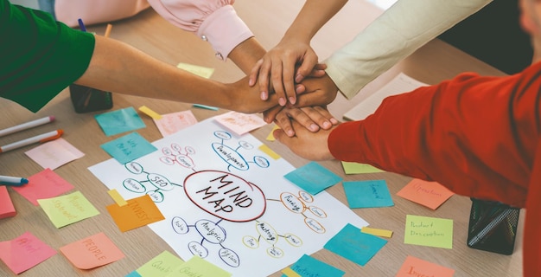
[request] length the blue sticky note located at (354,245) please
[reply] about 0.08 meters
[request] Before I go further, how long is the green sticky note located at (67,209)?
[reply] about 0.09 meters
[request] Which one is farther, camera-wise: the green sticky note located at (67,209) or the yellow sticky note located at (196,69)?
[reply] the yellow sticky note
[request] For this image, determine the depth of the pink sticky note located at (92,252).
[reply] about 1.40 meters
[request] Actual length of the yellow sticky note located at (196,69), please.
[reply] about 0.07 meters
[request] Estimate the actual length of the pink sticky note located at (92,252).
[reply] about 0.09 meters
[request] What's the length of the vector from the yellow sticky note located at (196,69) to the green sticky note located at (67,209)?
[reply] about 0.47 meters
